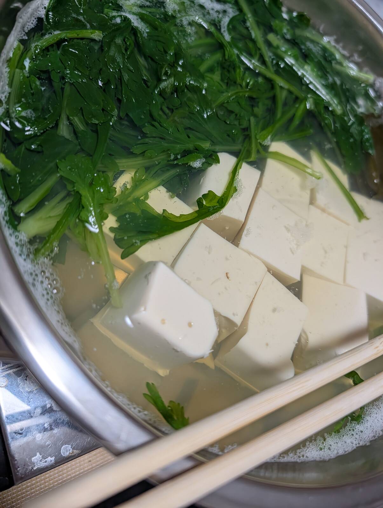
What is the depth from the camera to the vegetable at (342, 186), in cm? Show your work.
Edge pixels: (315, 147), (363, 220)
Actual span across the view ~ 4.9 cm
Span in the image = sqrt((363 - 315)**2 + (220 - 147)**2) = 87 px
Focal length ~ 350 px
Depth = focal length * actual span / span in the image = 350 * 4.9 / 87 = 19.7 cm
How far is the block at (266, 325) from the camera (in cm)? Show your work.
Edge pixels: (297, 297), (242, 385)
Actual span across the view ~ 4.1 cm
Span in the image = sqrt((297 - 242)**2 + (385 - 297)**2) = 104 px
Depth = focal length * actual span / span in the image = 350 * 4.1 / 104 = 13.8 cm
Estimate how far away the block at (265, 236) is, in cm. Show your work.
Edge pixels: (240, 229), (300, 278)
Actual span across the view ~ 3.9 cm
Span in the image = sqrt((300 - 240)**2 + (278 - 229)**2) = 77 px
Depth = focal length * actual span / span in the image = 350 * 3.9 / 77 = 17.7 cm
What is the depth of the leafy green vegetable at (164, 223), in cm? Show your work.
Edge pixels: (110, 232), (241, 167)
Actual span across the view ~ 5.4 cm
Span in the image = sqrt((241 - 110)**2 + (232 - 167)**2) = 146 px
Depth = focal length * actual span / span in the image = 350 * 5.4 / 146 = 12.9 cm
